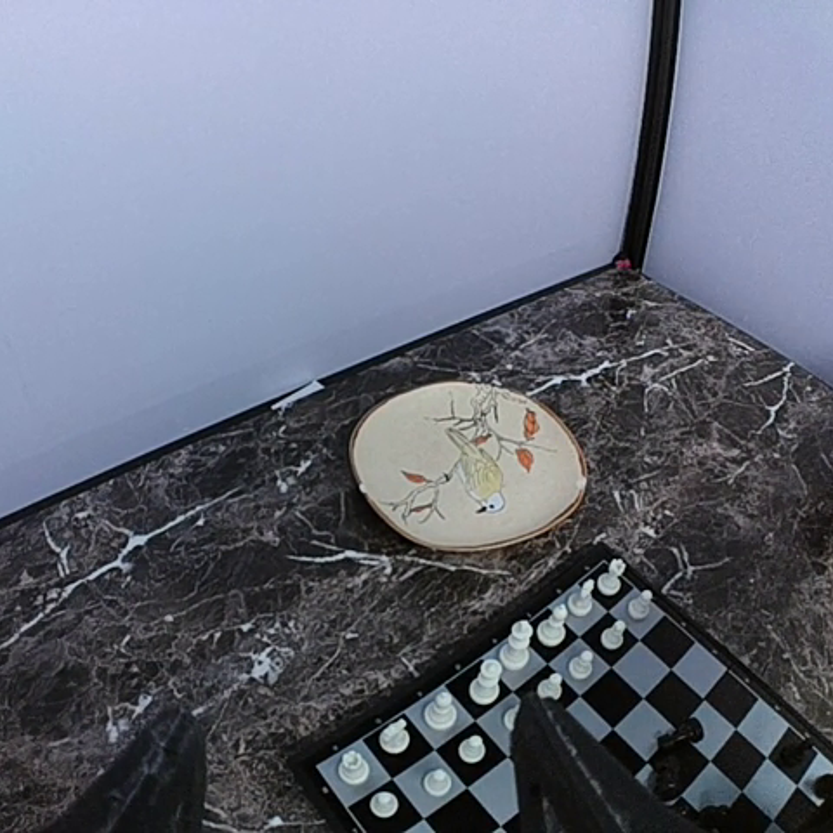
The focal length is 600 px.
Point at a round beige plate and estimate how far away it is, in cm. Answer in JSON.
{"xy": [462, 464], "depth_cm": 50.5}
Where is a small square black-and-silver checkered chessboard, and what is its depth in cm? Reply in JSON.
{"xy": [670, 675], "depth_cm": 33.4}
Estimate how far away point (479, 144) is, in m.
0.591
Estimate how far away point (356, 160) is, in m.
0.526
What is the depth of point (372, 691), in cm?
36.8
